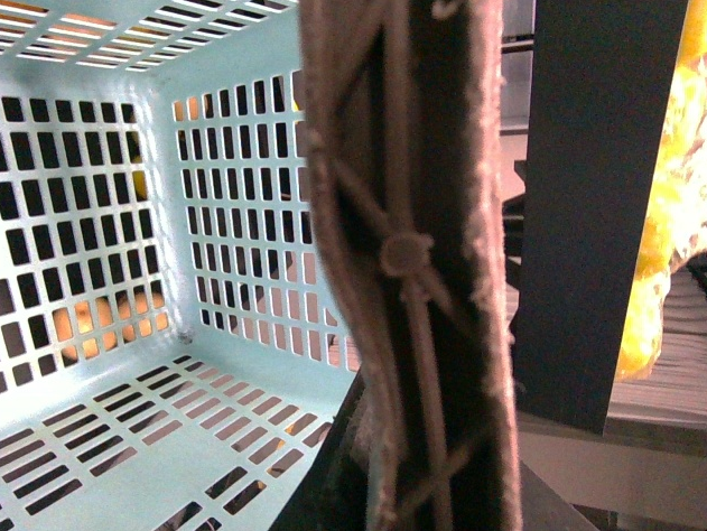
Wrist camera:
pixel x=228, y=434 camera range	26.7 centimeters
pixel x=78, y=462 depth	24.1 centimeters
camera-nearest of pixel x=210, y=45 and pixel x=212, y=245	pixel x=210, y=45
